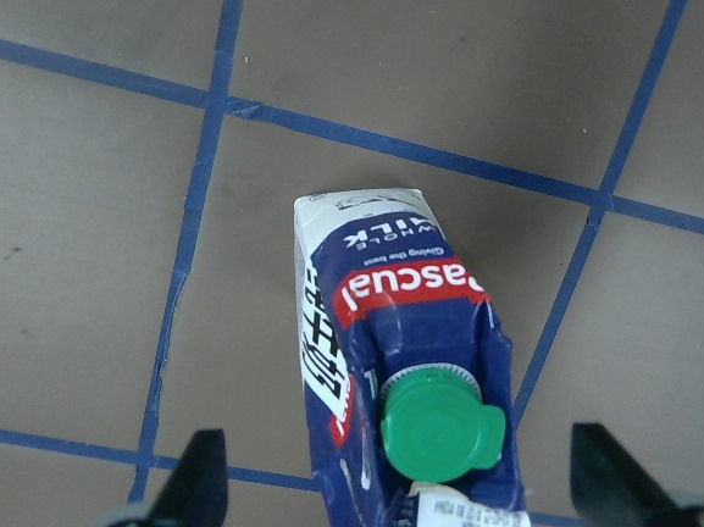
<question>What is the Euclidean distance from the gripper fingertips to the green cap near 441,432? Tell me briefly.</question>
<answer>approx 14 millimetres</answer>
